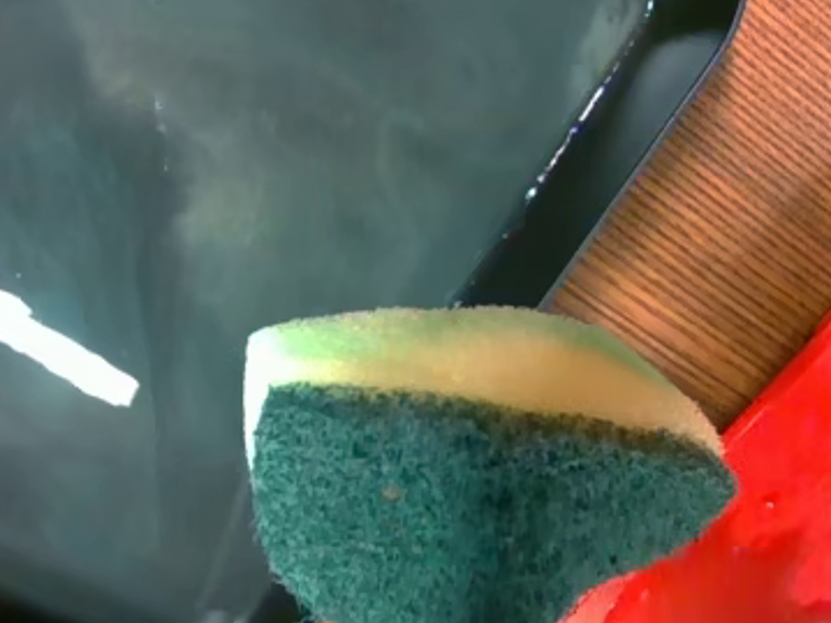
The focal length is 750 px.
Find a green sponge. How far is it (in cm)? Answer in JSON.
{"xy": [484, 459], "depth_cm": 6.5}
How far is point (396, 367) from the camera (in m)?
0.069
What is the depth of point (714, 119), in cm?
18.5
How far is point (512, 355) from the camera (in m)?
0.075
